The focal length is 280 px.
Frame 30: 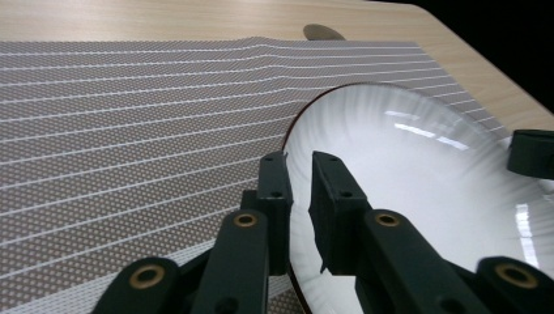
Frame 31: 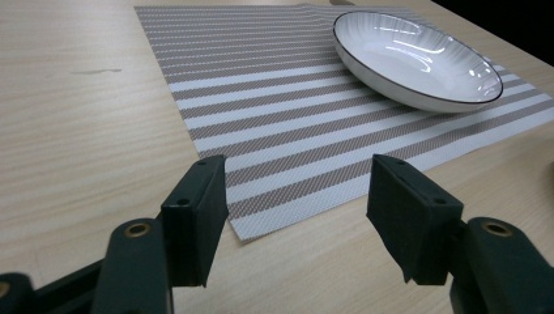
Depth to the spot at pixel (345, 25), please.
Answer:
32.7 cm
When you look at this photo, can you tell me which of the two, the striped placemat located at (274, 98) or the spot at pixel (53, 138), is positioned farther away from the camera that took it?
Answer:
The striped placemat located at (274, 98)
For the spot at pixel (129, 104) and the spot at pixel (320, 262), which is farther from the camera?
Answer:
The spot at pixel (129, 104)
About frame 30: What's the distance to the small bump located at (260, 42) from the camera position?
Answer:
24.8 cm
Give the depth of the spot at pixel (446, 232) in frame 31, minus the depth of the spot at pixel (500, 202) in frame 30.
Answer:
-11.2 cm
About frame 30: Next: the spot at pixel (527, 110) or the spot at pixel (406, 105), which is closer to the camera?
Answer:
The spot at pixel (406, 105)
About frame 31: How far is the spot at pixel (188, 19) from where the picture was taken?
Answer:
32.2 cm
